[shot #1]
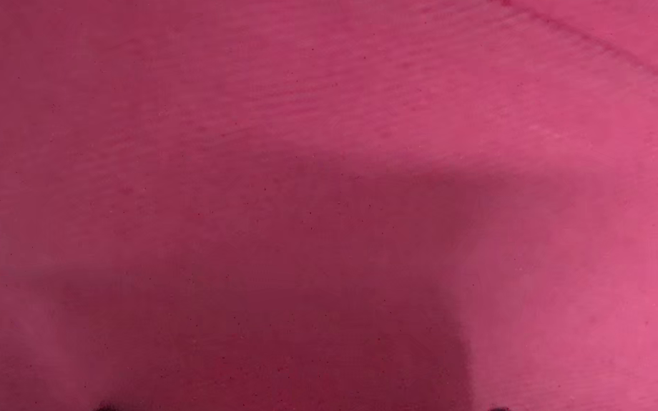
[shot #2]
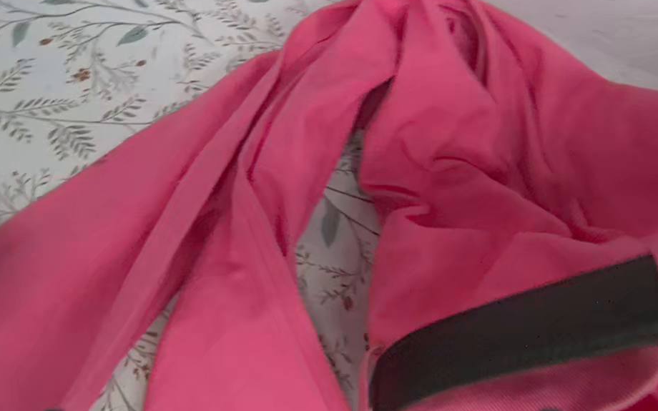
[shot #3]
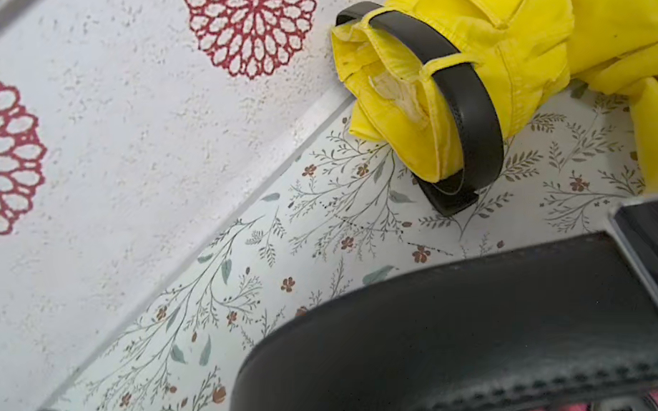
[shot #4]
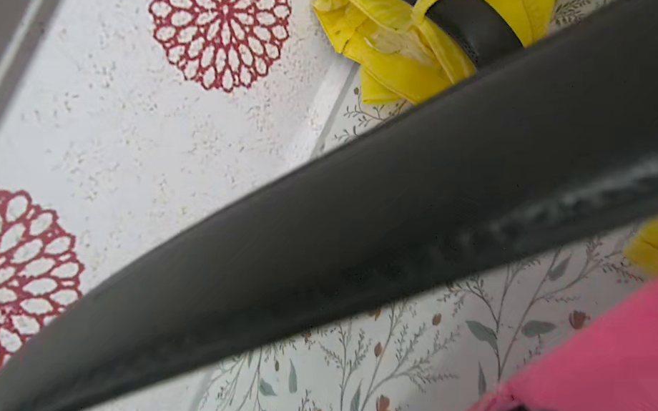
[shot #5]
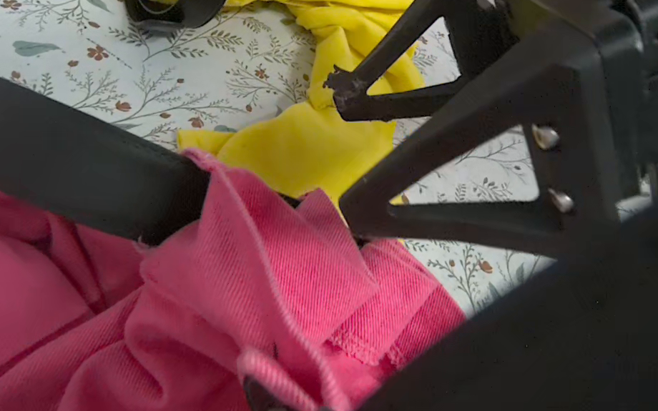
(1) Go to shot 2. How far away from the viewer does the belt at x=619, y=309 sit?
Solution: 175 millimeters
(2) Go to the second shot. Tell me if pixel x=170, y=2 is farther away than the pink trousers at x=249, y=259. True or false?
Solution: true
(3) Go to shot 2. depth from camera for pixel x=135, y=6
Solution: 440 millimeters
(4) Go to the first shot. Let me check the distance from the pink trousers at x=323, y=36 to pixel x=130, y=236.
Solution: 47 millimeters
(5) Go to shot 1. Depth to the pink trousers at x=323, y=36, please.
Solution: 80 millimeters
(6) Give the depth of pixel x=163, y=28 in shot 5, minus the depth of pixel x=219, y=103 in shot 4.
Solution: -138 millimeters
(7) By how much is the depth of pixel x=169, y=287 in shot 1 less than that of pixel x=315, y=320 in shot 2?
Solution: 268 millimeters
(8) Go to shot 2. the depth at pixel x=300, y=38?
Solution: 411 millimeters
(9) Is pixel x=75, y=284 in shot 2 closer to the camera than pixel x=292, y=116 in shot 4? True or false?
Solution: true
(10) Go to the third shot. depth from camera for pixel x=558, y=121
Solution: 456 millimeters
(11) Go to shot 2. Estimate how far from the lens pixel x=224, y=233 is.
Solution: 333 millimeters
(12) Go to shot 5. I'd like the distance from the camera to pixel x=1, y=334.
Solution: 185 millimeters
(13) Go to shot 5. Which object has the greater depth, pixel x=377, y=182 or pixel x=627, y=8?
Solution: pixel x=377, y=182
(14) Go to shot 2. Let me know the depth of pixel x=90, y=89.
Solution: 393 millimeters
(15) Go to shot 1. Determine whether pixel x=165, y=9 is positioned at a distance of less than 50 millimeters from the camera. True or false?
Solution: false
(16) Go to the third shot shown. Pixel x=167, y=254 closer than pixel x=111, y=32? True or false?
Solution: false
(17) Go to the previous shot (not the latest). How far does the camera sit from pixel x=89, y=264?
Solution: 503 millimeters
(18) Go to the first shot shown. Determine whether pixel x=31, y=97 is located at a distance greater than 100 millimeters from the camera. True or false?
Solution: false
